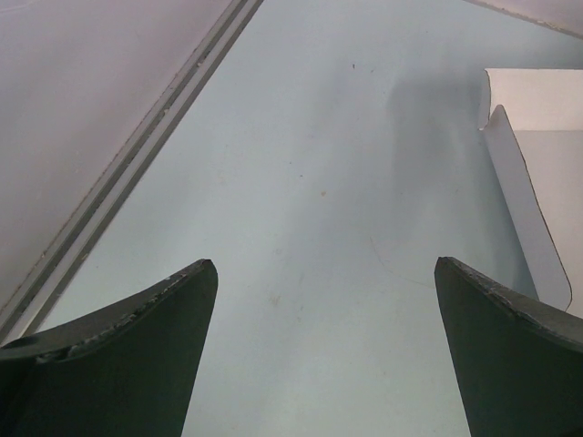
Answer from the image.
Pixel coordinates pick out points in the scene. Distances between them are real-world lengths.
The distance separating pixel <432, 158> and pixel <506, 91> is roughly 3.7 inches.
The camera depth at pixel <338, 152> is 16.1 inches.
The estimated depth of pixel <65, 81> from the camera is 14.2 inches.
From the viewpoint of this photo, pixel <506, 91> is 14.0 inches away.
